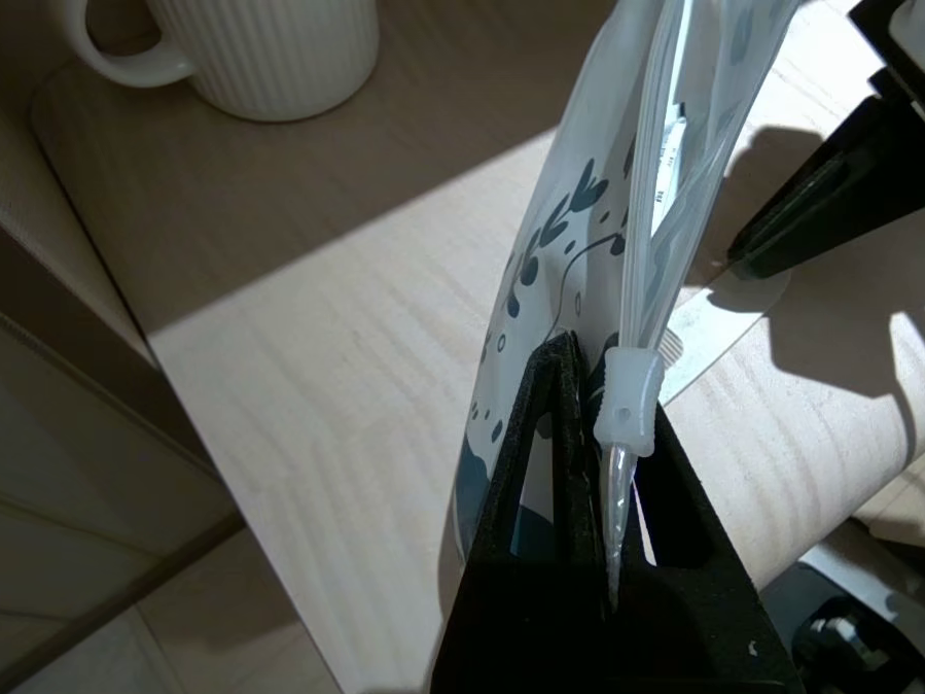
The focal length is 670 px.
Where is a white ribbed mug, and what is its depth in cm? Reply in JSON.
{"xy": [272, 58], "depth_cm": 26.9}
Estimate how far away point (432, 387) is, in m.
0.255
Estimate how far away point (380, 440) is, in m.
0.247
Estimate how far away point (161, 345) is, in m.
0.254
